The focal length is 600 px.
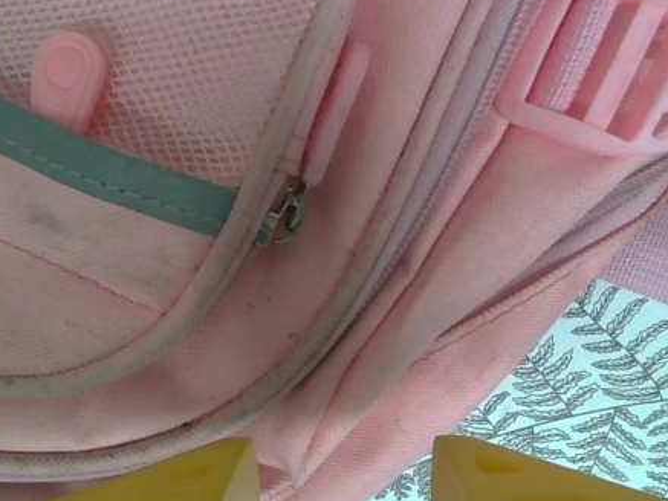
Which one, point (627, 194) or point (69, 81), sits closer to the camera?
point (69, 81)

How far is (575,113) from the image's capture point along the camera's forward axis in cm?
11.4

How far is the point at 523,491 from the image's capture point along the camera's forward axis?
7.2 centimetres

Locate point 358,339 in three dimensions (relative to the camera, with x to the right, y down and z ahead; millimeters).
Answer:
(5, 19, 128)

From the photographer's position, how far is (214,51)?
0.351 ft

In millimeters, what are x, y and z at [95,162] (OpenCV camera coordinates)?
(-43, -16, 107)

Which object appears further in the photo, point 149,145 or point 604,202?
point 604,202

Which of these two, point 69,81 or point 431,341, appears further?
point 431,341

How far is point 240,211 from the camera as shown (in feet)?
0.362

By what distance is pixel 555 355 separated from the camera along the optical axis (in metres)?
0.164

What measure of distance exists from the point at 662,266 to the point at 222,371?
11.8cm

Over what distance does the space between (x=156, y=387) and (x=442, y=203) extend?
0.230 feet

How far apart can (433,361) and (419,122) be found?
57 millimetres

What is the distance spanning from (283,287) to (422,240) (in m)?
0.031

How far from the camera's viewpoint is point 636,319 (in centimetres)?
16.2

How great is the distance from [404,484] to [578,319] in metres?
0.067

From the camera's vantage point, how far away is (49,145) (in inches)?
4.20

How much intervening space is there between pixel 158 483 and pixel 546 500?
0.158 ft

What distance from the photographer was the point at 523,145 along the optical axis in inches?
4.71

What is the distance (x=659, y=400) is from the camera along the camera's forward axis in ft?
0.535

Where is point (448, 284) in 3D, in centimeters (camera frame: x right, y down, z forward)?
(2.4, 0.7, 12.5)
